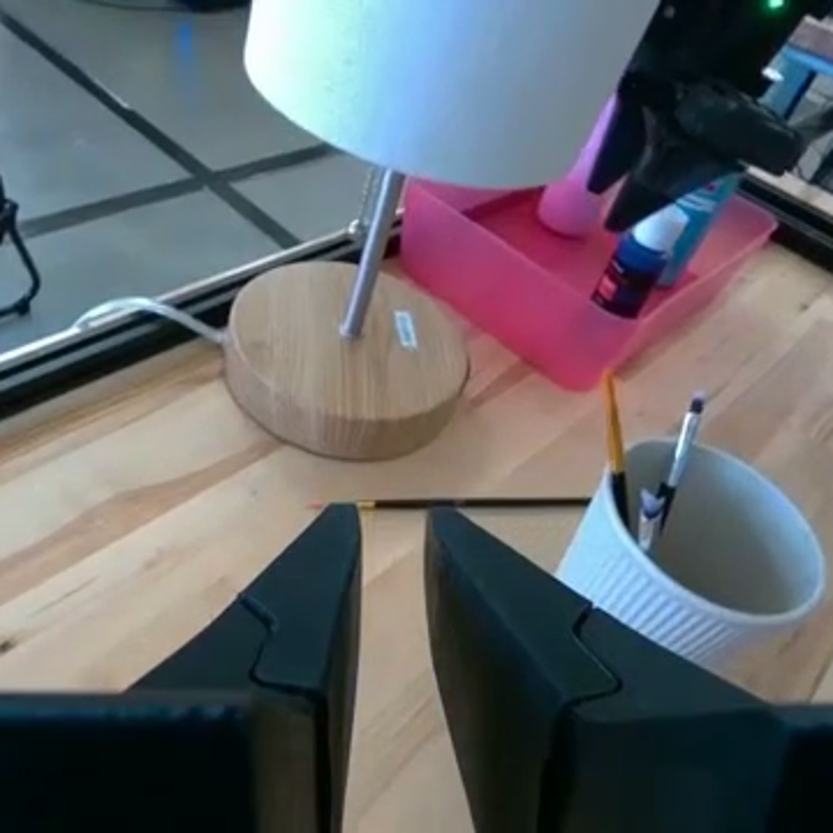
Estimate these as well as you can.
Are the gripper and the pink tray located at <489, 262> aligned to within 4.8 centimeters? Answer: No
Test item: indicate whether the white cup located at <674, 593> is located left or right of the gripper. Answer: Right
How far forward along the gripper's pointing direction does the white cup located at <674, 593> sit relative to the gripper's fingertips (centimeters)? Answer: 11.6 centimeters
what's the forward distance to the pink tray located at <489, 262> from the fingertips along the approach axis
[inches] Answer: 15.7 inches
